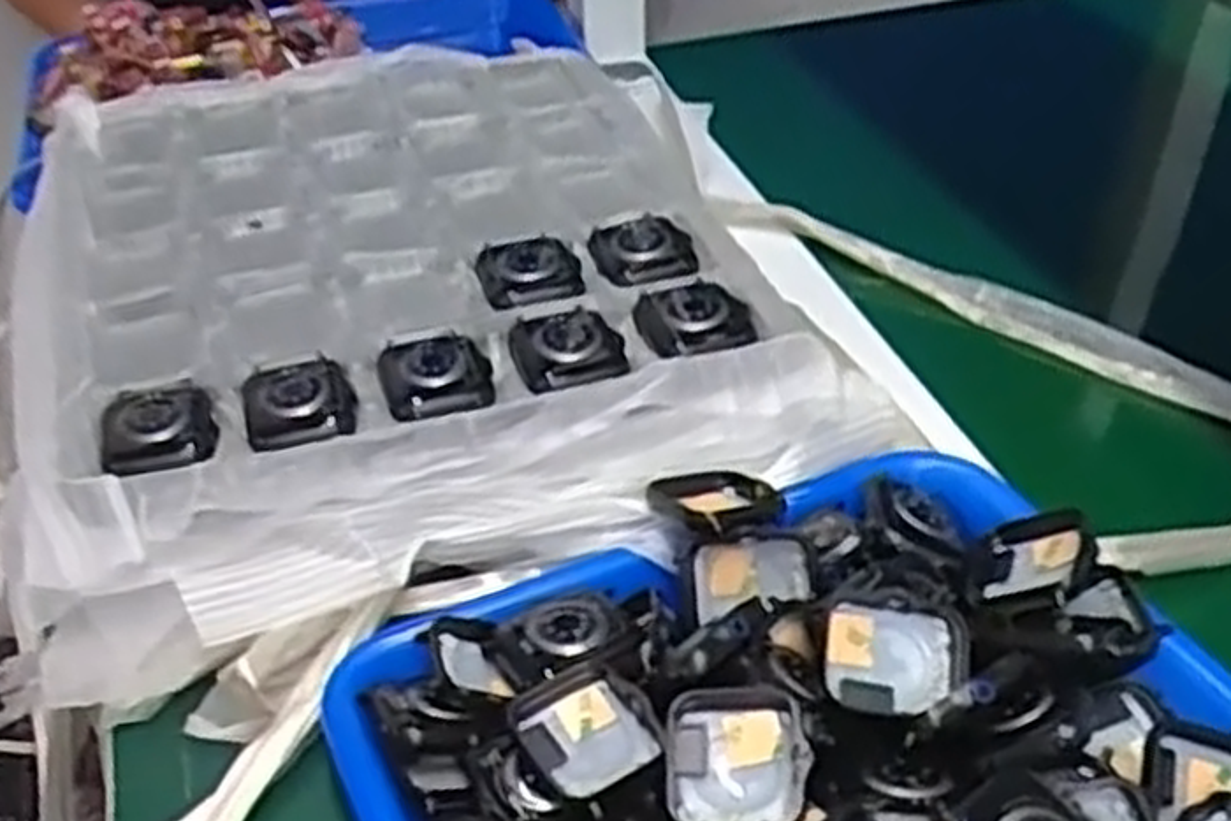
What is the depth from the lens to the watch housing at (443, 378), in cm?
46.9
